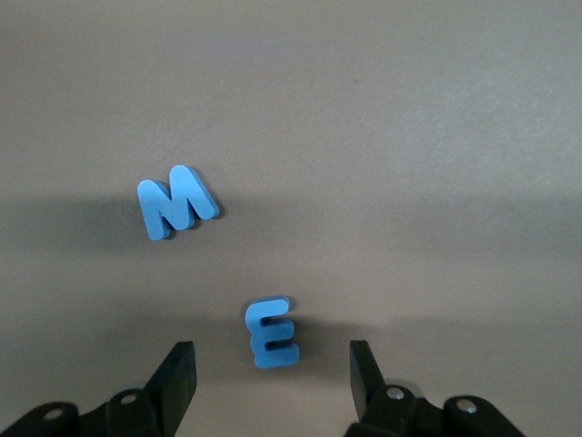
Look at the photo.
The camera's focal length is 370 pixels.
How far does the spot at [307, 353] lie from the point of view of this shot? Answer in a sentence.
It's about 7.9 inches away.

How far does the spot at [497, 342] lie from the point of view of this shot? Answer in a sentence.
It's about 7.5 inches away.

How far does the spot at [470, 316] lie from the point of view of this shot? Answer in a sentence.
It's about 7.5 inches away.

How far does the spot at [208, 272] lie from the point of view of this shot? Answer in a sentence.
It's about 7.9 inches away.

